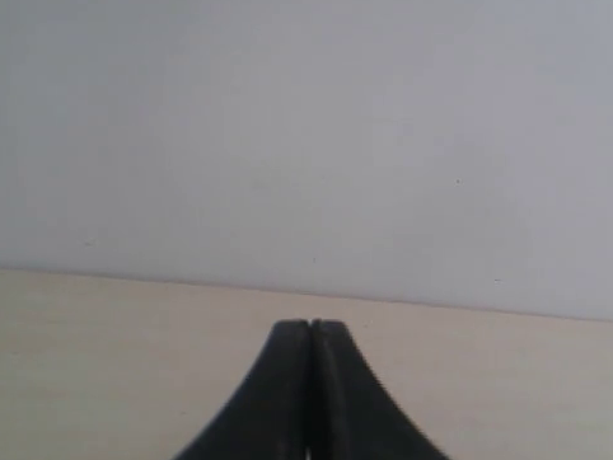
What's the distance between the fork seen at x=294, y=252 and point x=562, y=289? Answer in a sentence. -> I'd need a view that shows the fork, and this one doesn't.
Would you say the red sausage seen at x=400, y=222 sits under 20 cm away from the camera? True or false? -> I don't see a red sausage.
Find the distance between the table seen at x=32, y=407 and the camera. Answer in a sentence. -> The depth of the table seen at x=32, y=407 is 46.7 cm.
